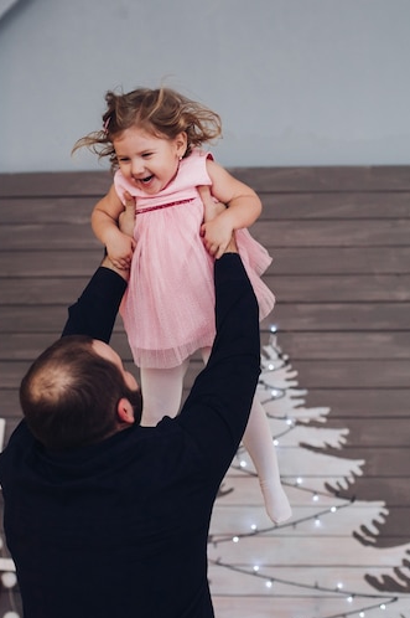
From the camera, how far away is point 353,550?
9.96 ft

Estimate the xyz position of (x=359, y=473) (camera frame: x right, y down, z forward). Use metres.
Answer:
(0.58, 0.62, 3.07)

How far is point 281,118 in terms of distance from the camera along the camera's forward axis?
3.31 metres

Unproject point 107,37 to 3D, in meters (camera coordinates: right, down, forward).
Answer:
(-0.41, -1.13, 3.39)

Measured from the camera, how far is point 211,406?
4.59 ft

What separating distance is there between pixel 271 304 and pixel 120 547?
74cm

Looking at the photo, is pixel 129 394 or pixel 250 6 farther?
pixel 250 6

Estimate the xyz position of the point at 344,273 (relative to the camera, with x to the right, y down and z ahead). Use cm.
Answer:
(55, -14, 318)

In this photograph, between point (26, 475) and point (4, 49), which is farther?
point (4, 49)

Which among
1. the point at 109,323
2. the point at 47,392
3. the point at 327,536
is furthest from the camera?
the point at 327,536

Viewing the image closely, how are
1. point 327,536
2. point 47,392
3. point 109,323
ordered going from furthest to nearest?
1. point 327,536
2. point 109,323
3. point 47,392

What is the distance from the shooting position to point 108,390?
1337mm

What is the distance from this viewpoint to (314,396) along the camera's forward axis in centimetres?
312

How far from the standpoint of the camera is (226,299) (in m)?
1.50

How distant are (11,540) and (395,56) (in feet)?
8.64

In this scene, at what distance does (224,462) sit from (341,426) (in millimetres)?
1788

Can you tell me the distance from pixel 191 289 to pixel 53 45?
209cm

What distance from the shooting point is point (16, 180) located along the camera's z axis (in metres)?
3.29

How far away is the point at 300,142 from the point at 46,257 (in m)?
1.13

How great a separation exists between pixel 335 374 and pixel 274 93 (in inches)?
45.9

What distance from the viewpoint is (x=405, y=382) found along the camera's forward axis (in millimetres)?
3117

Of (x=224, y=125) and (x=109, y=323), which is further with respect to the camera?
(x=224, y=125)

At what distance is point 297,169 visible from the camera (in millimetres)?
3216
